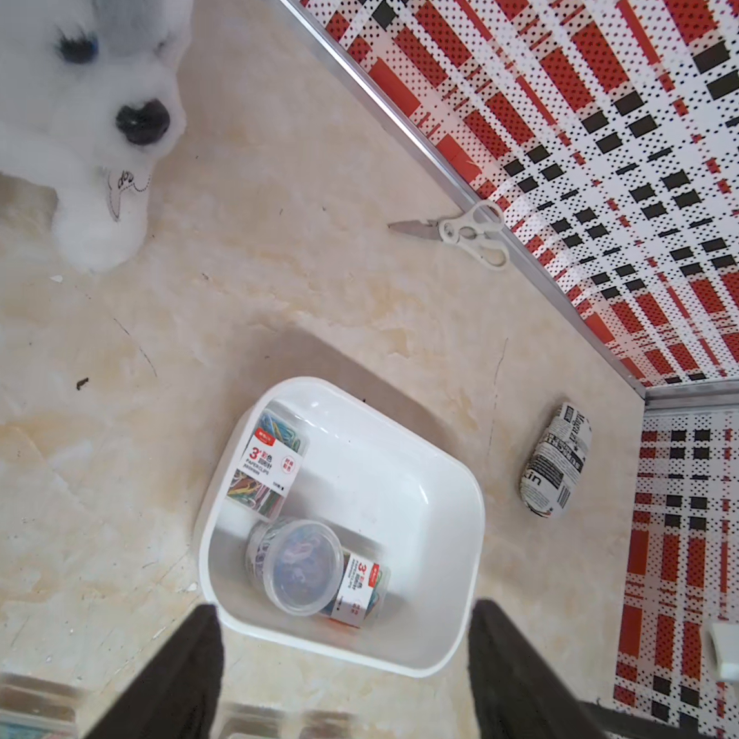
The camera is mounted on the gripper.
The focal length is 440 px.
1. Hit the black nose from its left side, as seen in the image: would it move toward the picture's middle?
Yes.
2. Should the camera swing right or left to bring the black nose toward the centre of the view?
Left.
3. Which way should the white plush dog slide to reach the farther side edge of the photo, left or right?
Right.
